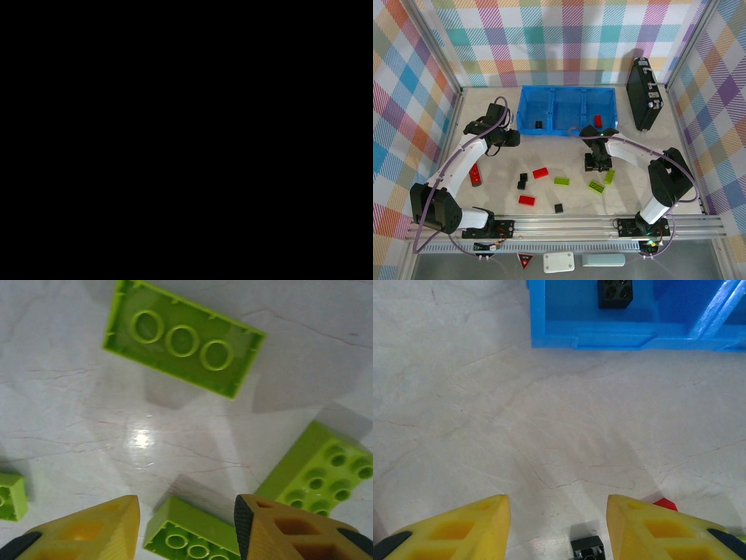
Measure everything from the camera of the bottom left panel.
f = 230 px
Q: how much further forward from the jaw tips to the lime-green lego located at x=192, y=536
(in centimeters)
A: 2.8 cm.
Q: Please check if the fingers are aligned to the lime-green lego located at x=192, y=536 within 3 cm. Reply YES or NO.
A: NO.
